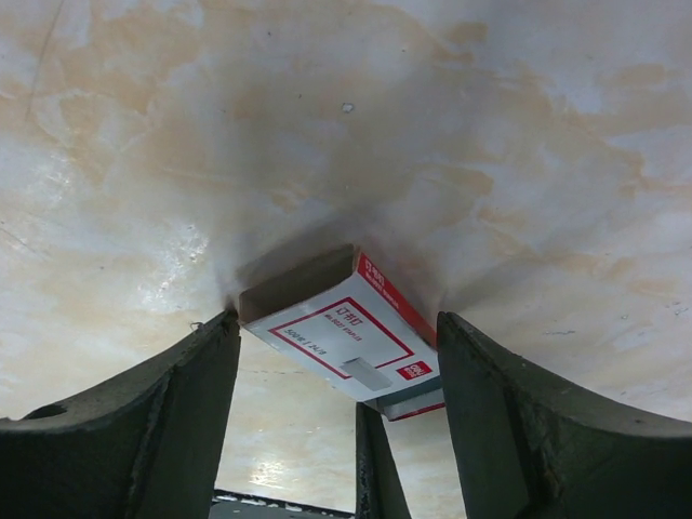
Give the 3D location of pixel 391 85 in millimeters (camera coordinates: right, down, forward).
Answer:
(9, -34, 92)

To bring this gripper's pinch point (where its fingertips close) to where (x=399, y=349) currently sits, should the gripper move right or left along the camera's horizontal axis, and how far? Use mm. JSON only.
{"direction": "right", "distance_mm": 20}

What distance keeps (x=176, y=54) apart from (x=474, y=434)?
0.328 feet

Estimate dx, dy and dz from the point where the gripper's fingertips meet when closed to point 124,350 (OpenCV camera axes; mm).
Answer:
(-73, 12, 10)

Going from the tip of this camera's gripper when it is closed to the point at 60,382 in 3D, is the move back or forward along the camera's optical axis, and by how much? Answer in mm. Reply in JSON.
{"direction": "forward", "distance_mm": 25}

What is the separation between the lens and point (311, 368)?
151 millimetres

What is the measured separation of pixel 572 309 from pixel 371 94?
10.8cm

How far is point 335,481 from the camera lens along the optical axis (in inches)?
11.35

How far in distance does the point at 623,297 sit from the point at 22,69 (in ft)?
0.57

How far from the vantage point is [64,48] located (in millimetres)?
82

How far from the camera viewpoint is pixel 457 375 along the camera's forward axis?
11.7 cm

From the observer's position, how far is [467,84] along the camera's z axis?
9.3cm

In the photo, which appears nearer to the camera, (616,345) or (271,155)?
(271,155)

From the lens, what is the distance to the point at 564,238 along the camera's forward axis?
0.427ft

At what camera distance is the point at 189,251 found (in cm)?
12.4

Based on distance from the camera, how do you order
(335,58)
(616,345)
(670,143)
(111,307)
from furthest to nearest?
1. (616,345)
2. (111,307)
3. (670,143)
4. (335,58)

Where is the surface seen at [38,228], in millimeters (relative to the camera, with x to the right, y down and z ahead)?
(-77, -8, 114)

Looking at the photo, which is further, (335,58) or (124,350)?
(124,350)

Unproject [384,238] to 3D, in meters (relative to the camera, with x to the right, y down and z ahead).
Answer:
(0.010, -0.006, 0.125)

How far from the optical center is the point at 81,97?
0.293ft

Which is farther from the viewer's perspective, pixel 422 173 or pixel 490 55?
pixel 422 173

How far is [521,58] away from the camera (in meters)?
0.09

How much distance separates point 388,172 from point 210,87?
4.3 cm

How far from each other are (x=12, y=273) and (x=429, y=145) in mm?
117

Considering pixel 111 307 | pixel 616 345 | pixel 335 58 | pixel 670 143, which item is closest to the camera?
pixel 335 58

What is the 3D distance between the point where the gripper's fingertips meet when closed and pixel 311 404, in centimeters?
6.9

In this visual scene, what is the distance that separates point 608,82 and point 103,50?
98 millimetres
